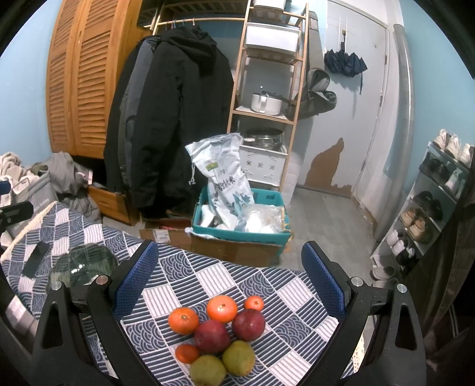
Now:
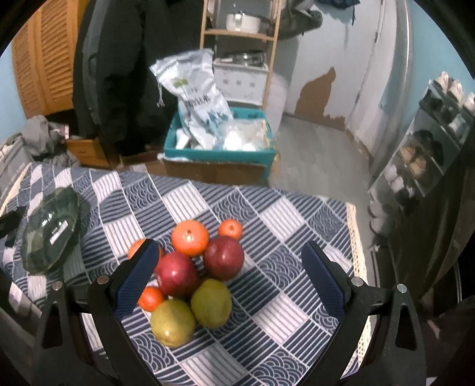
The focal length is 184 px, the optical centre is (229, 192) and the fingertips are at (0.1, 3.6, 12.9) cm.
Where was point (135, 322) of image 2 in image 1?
[169, 371]
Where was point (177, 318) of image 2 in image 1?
[214, 368]
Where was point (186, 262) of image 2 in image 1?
[222, 328]
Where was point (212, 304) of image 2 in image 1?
[242, 358]
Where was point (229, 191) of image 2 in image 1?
[253, 272]
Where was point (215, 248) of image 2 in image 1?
[243, 318]
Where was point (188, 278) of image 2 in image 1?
[222, 340]
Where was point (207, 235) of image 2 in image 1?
[236, 307]
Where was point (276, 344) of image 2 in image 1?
out of view
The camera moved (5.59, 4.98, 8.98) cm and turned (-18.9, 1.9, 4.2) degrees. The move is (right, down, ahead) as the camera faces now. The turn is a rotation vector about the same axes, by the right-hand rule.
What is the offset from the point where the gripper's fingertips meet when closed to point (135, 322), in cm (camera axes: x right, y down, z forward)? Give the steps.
Match in image 1: (169, 371)
Lens distortion: too large to triangulate
Estimated depth ≈ 21.8 cm
Right of the camera ≈ -15.7 cm
Down from the camera ≈ 21.9 cm
Offset = (right, down, depth) − fingertips = (-15.7, 21.9, 21.8) − (0.1, 3.6, 12.9) = (-15.8, 18.3, 8.9) cm
Between the fingers? no
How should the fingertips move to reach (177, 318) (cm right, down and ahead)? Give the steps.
Match in image 1: (214, 368)
Lens distortion: too large to triangulate
Estimated depth ≈ 19.6 cm
Right of the camera ≈ -7.0 cm
Down from the camera ≈ 16.9 cm
Offset = (right, down, depth) − fingertips = (-7.0, 16.9, 19.6) − (0.1, 3.6, 12.9) = (-7.1, 13.3, 6.7) cm
Between the fingers? no
